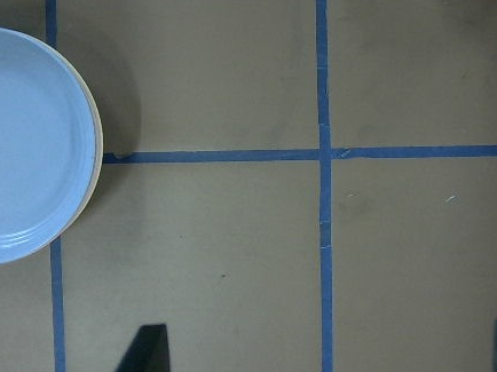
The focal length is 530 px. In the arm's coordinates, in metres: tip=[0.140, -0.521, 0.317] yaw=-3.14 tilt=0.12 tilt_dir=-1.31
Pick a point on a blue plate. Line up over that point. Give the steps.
Blue plate: at (13, 142)
Going straight down, the gripper lands at: (315, 214)
Error right in the picture ≈ -0.270 m
Error up in the picture ≈ 0.069 m
Picture right, in the arm's axes = (cos(yaw), sin(yaw)) = (cos(-3.14), sin(-3.14)) = (-1.000, -0.002)
Picture up, in the arm's axes = (-sin(yaw), cos(yaw)) = (0.002, -1.000)
Move = error right × picture right + error up × picture up = -0.270 × (-1.000, -0.002) + 0.069 × (0.002, -1.000) = (0.270, -0.068) m
New position = tip + move = (0.140, -0.521) + (0.270, -0.068) = (0.410, -0.589) m
Distance to move = √(0.270² + (-0.068)²) = 0.278 m
Lined up before the move (within 0.02 m)? 0.278 ≥ 0.02, so no
